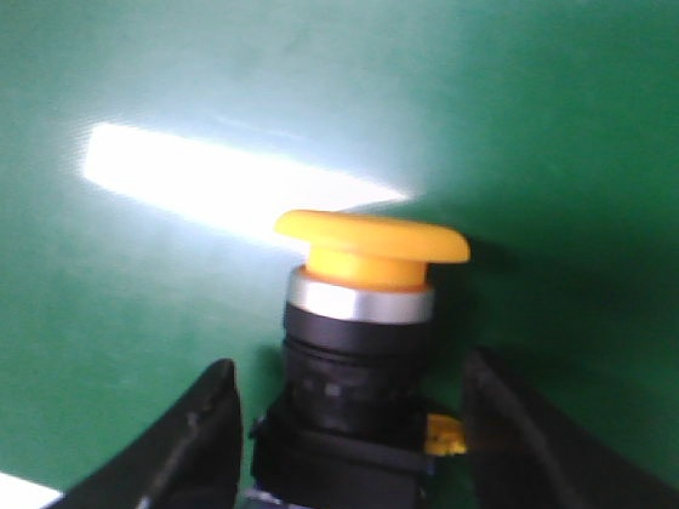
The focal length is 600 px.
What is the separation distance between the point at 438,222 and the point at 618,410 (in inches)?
2.15

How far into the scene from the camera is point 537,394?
9.5 centimetres

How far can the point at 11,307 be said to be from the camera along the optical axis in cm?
14.1

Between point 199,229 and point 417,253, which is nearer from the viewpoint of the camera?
point 417,253

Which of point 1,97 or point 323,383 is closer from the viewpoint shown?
point 323,383

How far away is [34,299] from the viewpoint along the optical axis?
0.461 ft

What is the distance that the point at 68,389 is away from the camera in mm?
140

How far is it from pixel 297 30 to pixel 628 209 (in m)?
0.080

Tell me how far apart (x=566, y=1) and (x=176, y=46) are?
0.279 feet

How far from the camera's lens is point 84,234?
0.139 meters

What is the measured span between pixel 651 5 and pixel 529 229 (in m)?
0.052

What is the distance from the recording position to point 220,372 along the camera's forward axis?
105 millimetres

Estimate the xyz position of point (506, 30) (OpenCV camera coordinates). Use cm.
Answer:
(3.5, -4.7, 12.6)

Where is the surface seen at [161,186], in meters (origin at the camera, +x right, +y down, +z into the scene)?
(-0.040, -0.016, 0.136)

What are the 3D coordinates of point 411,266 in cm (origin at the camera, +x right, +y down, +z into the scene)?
(1.3, 0.2, 10.7)

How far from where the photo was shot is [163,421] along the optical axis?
0.091 m

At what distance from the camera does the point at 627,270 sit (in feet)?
0.411

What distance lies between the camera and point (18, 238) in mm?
141

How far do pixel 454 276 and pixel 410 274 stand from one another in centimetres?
2.6

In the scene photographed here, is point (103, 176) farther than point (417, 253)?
Yes

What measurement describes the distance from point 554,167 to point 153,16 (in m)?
0.095
